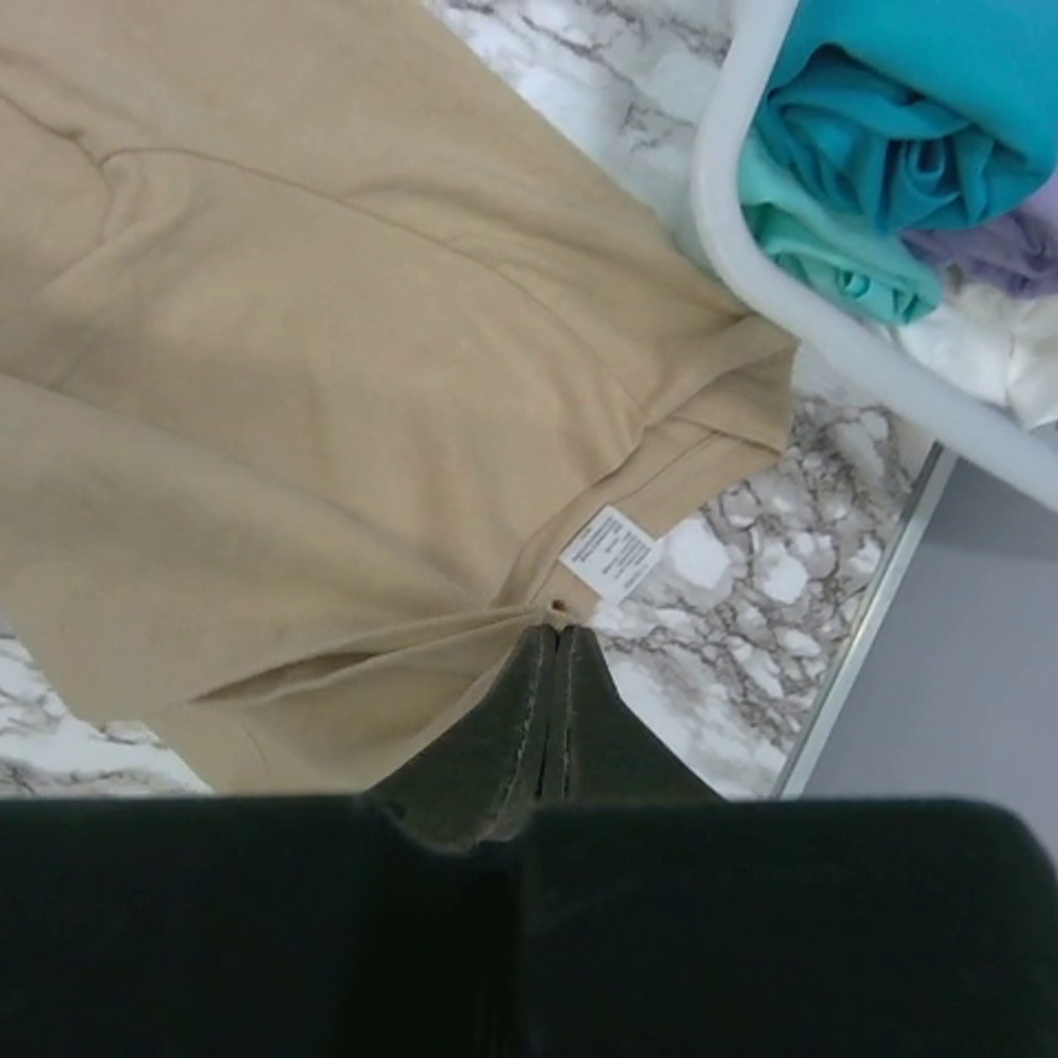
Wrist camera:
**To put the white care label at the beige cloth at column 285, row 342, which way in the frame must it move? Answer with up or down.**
up

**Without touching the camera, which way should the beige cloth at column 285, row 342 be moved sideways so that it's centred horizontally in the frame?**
right

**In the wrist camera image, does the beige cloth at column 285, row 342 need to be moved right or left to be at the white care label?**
right

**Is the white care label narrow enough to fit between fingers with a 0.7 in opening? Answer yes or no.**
no

